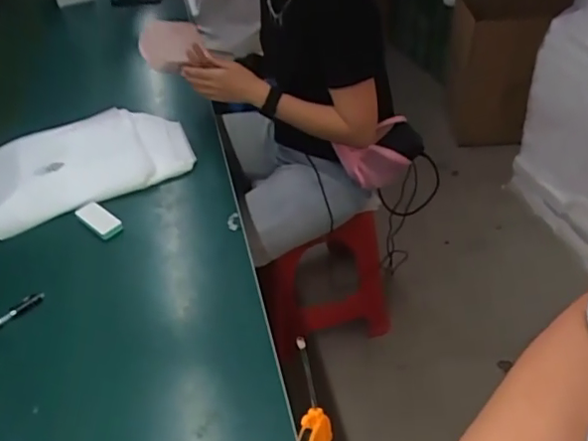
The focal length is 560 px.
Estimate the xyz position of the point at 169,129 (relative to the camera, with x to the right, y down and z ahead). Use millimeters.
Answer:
(-258, -188, 1159)

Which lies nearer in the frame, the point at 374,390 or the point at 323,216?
the point at 323,216

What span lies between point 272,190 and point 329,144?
150 mm

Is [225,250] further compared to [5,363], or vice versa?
[225,250]

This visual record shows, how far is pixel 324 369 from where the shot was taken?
5.134 feet

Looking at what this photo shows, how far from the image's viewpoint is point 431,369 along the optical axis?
1.654 metres

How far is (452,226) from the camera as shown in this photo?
71.15 inches

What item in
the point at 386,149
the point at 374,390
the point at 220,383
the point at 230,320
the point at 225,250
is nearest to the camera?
the point at 220,383

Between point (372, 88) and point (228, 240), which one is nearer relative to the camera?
point (228, 240)

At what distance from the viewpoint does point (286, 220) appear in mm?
1172

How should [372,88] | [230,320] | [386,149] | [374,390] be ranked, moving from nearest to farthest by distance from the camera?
[230,320] < [372,88] < [386,149] < [374,390]

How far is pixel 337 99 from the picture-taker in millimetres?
1060

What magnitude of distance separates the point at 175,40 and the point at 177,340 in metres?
0.635

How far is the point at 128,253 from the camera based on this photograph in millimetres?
943

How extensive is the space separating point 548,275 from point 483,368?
1.192ft

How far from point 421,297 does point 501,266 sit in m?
0.295

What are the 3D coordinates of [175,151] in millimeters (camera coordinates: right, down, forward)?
(-232, -135, 1092)

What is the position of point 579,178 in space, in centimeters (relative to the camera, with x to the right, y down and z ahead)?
(78.7, -11.7, 159.6)

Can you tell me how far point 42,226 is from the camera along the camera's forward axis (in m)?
0.969

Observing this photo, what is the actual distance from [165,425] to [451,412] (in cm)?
115.8

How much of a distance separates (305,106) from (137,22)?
1.085m

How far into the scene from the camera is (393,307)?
164.5 cm

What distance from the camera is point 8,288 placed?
87.3cm
